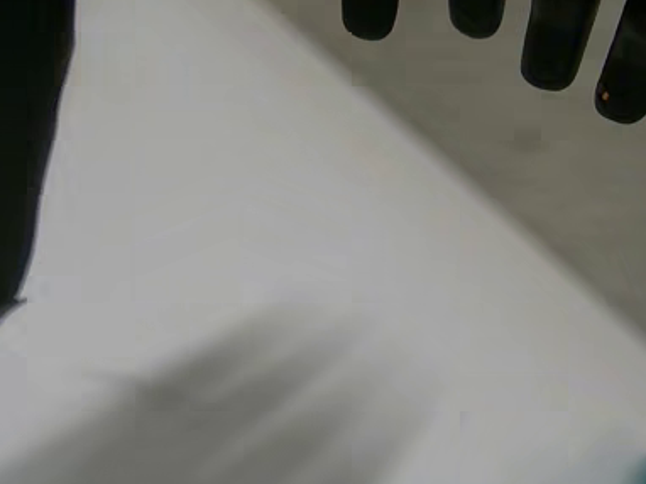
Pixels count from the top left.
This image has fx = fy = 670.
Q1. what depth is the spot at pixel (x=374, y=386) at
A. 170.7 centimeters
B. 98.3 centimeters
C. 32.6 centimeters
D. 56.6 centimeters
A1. C

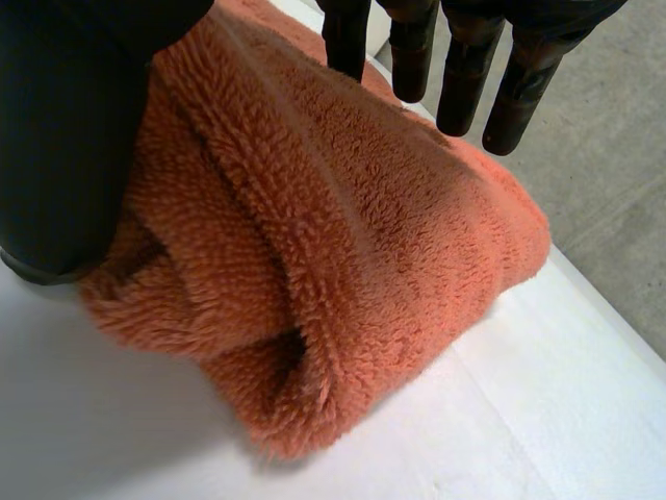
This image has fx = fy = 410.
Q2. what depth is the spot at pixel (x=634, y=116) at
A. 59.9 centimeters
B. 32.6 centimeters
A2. A

